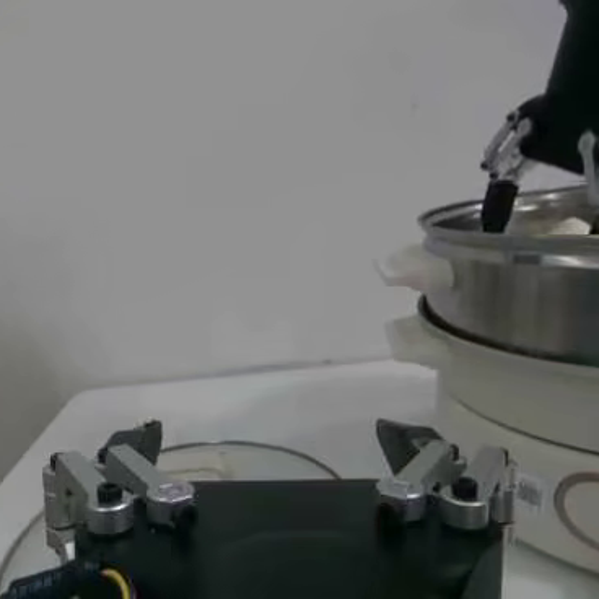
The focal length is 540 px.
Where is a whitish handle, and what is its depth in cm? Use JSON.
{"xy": [417, 349], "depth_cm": 40.2}
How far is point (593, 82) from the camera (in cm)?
32.9
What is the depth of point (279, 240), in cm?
70.5
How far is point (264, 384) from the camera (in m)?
0.70
